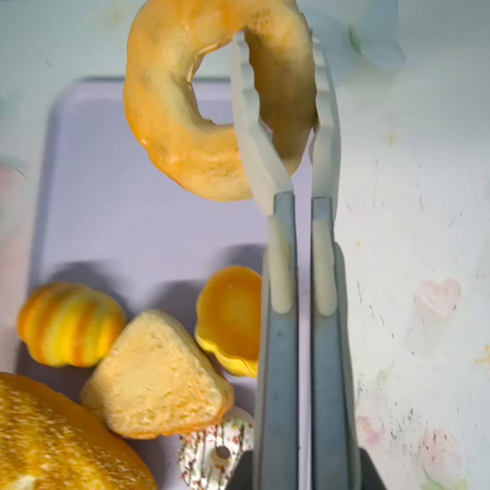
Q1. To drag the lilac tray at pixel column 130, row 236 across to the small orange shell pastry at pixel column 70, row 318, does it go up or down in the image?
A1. down

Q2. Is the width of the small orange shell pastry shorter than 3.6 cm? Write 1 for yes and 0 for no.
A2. 0

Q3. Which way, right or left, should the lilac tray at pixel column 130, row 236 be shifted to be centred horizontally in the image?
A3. right

